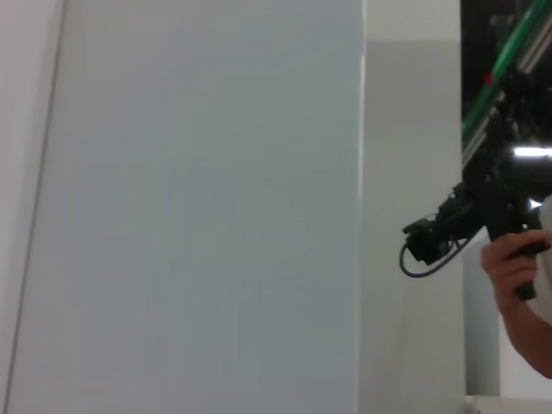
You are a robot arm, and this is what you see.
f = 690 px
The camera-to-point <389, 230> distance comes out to 173cm.
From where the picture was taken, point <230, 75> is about 84cm away.
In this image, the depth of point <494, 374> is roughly 207cm.
